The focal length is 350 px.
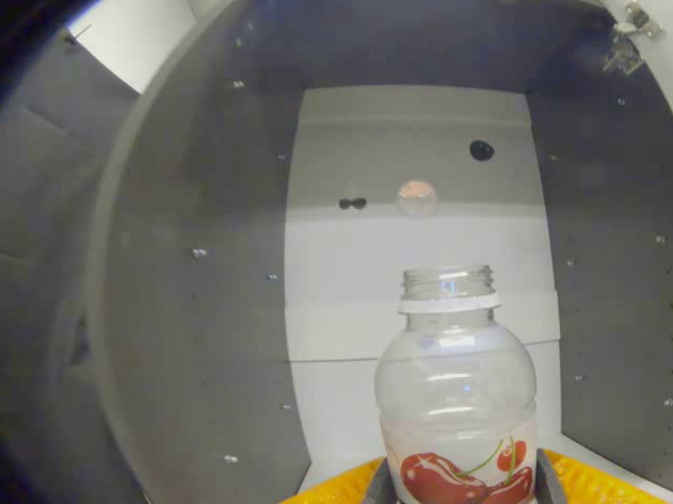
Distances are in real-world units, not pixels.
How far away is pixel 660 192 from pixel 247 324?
0.379 metres

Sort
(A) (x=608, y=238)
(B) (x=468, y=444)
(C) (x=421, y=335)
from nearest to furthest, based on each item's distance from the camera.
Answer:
(B) (x=468, y=444)
(C) (x=421, y=335)
(A) (x=608, y=238)

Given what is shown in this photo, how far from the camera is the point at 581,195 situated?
0.310 meters

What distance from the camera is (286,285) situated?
1.405ft

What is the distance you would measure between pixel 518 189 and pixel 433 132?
16.0cm

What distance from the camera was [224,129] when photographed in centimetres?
25.5

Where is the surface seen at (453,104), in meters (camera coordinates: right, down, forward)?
(0.166, -0.271, 0.476)

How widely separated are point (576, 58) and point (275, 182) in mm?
405

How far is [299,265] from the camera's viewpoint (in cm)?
43.5

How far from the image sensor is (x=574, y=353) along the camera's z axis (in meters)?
0.324

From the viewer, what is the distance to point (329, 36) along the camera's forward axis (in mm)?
354

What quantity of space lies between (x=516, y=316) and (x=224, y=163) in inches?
15.42

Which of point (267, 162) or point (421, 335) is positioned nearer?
point (421, 335)

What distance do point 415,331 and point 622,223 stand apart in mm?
273

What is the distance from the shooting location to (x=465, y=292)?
4.35 inches

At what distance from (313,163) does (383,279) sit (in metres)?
0.211

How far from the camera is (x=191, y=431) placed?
16.8cm

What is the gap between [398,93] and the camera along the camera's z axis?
489mm

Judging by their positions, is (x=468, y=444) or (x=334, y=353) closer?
(x=468, y=444)

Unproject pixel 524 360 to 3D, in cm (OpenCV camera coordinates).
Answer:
(6.5, 4.5, 10.2)

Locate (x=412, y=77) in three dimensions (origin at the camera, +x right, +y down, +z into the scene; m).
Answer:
(0.091, -0.305, 0.453)

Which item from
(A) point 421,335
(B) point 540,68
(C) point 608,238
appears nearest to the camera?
(A) point 421,335

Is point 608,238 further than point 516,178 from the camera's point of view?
No
